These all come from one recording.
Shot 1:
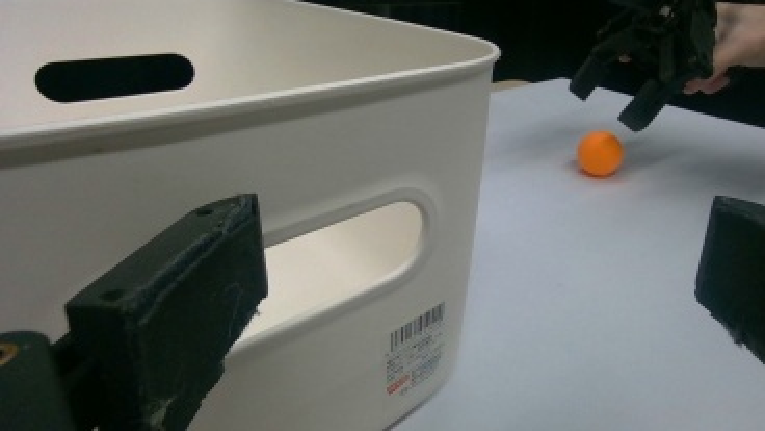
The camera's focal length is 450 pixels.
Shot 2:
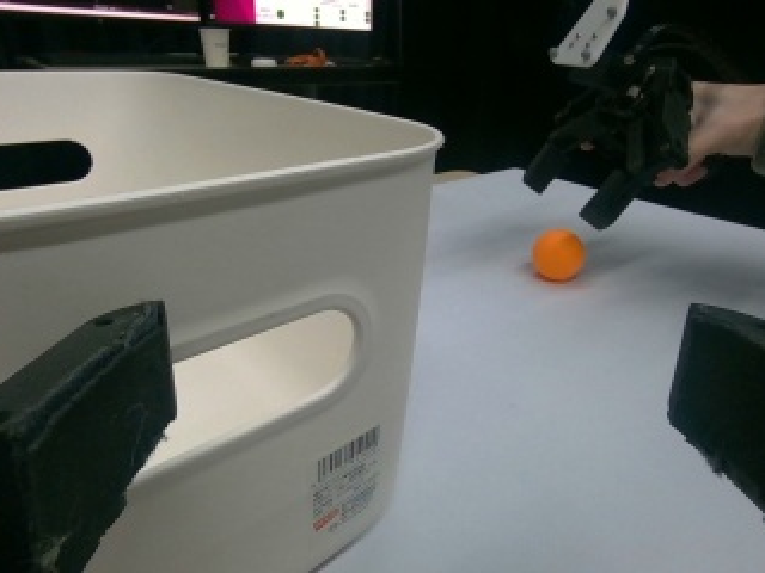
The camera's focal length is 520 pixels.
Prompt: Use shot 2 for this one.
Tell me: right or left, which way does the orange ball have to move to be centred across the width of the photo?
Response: left

